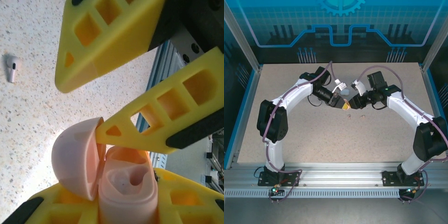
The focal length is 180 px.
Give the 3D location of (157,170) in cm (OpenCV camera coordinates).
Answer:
(2.1, 2.6, 8.1)

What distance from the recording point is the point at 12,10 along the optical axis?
0.244 metres

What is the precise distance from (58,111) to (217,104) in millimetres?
244

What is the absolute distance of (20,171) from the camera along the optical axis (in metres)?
0.228

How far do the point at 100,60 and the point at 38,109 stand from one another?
0.197 meters

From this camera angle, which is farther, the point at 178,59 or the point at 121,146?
the point at 178,59

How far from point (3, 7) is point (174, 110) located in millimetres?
265

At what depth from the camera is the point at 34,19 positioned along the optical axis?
26.5cm

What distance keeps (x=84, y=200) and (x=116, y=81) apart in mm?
335

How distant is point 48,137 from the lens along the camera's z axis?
0.260m

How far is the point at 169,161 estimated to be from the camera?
53.0 cm

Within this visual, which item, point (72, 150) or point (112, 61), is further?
point (112, 61)

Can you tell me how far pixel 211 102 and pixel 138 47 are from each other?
5.5 centimetres

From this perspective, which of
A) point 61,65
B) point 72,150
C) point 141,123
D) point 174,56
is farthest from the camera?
point 174,56

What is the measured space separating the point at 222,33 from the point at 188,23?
0.023 meters

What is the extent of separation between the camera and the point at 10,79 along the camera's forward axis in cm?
22.8

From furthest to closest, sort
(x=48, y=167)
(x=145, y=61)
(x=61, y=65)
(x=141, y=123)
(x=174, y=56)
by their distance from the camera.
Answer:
(x=174, y=56) > (x=145, y=61) > (x=141, y=123) > (x=48, y=167) > (x=61, y=65)

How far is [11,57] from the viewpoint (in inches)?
8.90

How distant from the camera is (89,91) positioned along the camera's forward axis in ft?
1.072

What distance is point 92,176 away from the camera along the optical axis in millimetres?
63

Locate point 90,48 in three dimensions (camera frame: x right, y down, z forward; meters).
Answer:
(-0.008, -0.025, 0.074)

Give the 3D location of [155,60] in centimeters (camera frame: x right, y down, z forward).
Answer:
(12.9, -15.3, 53.1)

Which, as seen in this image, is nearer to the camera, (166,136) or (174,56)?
(166,136)
